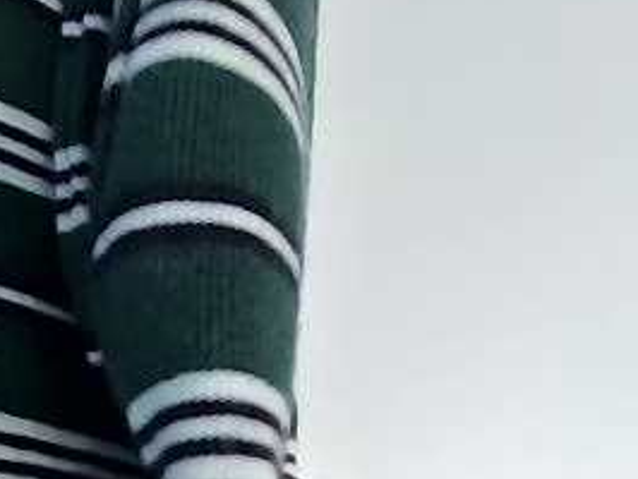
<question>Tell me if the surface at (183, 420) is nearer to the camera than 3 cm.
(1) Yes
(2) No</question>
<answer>(2)</answer>
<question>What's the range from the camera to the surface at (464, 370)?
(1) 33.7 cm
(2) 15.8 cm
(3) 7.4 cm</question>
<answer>(2)</answer>
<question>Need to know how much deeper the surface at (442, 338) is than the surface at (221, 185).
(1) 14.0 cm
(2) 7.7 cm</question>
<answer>(2)</answer>
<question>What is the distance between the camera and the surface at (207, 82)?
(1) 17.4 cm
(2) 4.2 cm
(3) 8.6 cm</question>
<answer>(3)</answer>
